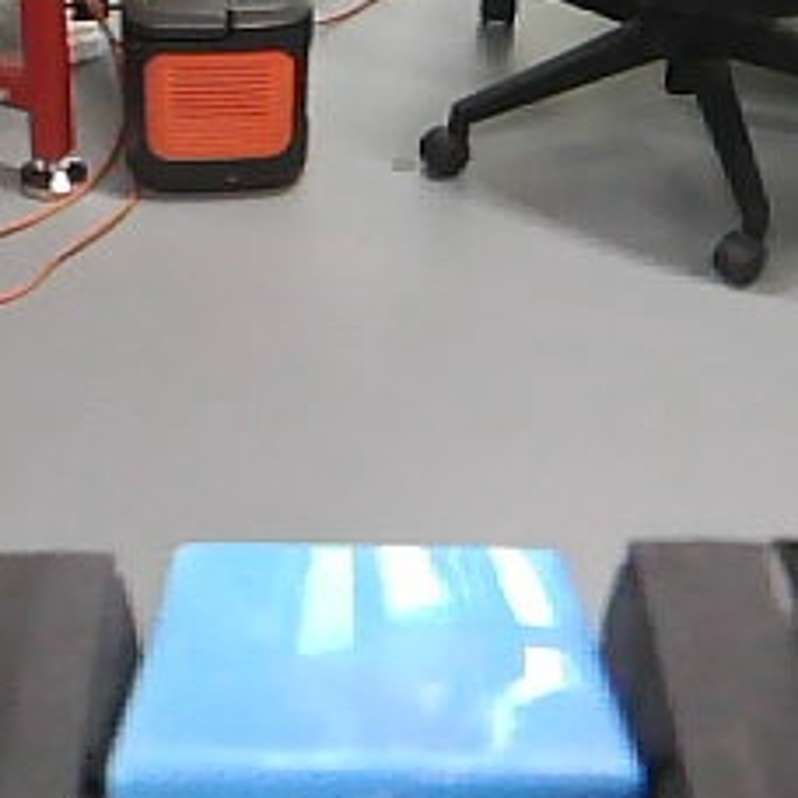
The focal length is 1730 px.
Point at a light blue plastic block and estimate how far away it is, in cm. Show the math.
Location: (320, 673)
Edges: (128, 709), (641, 776)
Size in the image = √((641 - 128)² + (776 - 709)²) = 517 px
Actual size ≈ 2.8 cm
Distance = focal length · actual size / size in the image = 1730 · 2.8 / 517 = 9.4 cm
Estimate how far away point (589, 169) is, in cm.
207.6
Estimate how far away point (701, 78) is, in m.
2.003
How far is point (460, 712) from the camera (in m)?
0.095
